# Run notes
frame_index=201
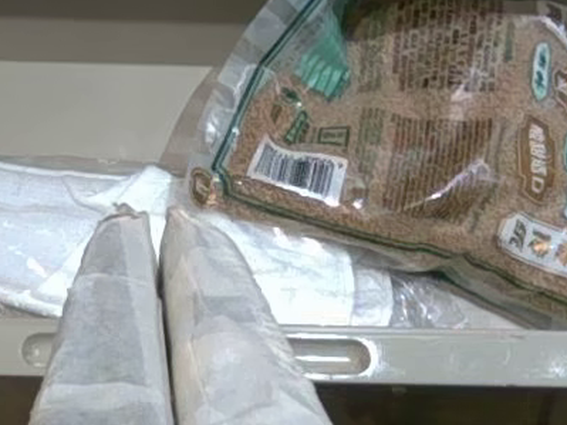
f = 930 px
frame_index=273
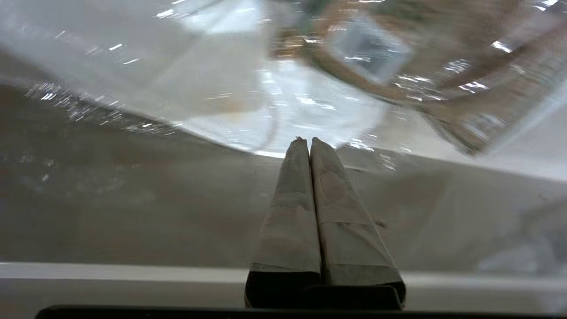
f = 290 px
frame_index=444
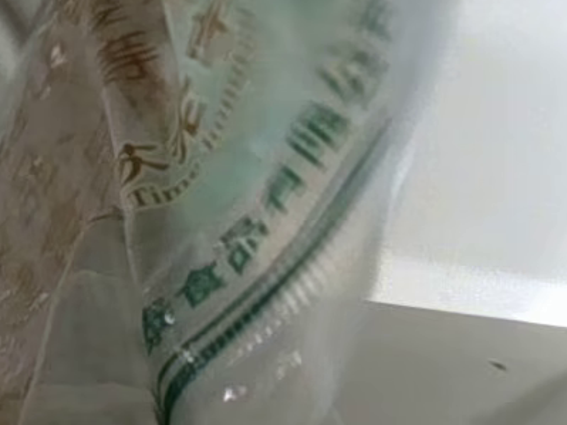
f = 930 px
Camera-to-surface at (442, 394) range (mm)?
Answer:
488
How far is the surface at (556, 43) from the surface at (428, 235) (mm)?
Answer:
109
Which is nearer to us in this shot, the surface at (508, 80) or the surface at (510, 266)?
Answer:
surface at (508, 80)
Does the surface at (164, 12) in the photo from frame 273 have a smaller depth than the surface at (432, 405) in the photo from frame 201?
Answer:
Yep
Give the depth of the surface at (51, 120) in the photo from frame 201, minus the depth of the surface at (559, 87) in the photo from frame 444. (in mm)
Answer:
101
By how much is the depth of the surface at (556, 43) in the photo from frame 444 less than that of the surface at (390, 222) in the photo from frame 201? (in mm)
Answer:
88
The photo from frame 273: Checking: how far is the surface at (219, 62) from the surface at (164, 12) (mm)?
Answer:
48
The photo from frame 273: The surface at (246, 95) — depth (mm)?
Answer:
234
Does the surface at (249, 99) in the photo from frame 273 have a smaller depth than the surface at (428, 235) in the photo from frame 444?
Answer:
Yep
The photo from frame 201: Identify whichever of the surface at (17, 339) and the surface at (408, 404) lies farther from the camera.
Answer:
surface at (408, 404)
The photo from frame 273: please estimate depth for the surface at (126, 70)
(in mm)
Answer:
212
